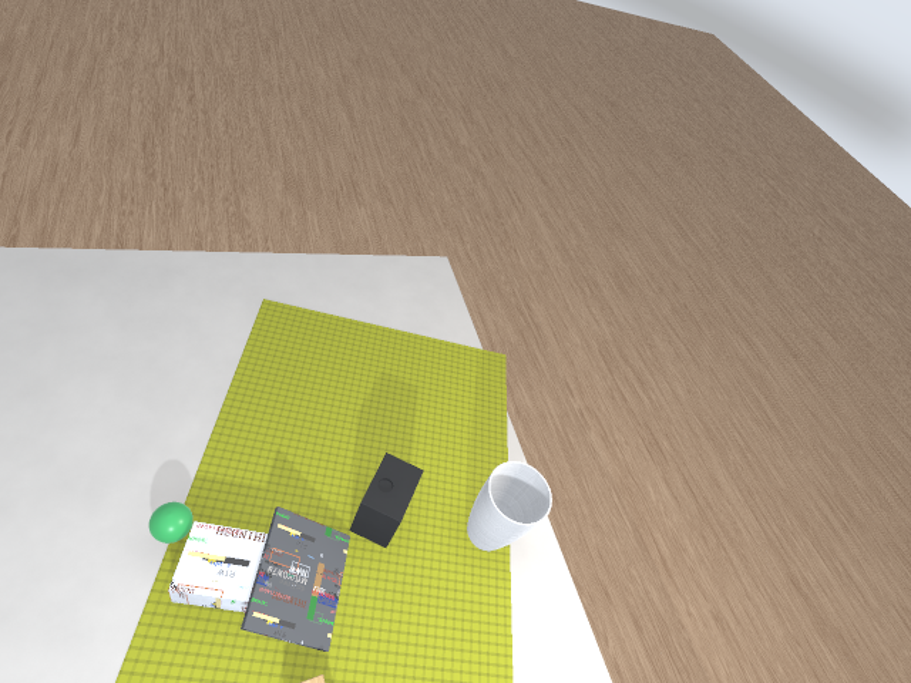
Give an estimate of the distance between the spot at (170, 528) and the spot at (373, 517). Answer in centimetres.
~19.7 centimeters.
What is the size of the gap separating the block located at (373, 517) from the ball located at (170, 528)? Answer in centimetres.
~16.1 centimeters.
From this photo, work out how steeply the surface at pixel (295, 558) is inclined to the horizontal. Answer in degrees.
~29 deg.
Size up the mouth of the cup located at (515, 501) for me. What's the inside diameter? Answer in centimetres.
~6.9 centimeters.
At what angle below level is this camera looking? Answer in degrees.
~47 deg.
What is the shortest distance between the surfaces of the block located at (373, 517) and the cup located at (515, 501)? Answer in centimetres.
~6.7 centimeters.
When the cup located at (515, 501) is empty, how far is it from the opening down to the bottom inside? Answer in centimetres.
~10.8 centimeters.
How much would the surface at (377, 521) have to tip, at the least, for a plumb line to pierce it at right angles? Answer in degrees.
~90 deg.
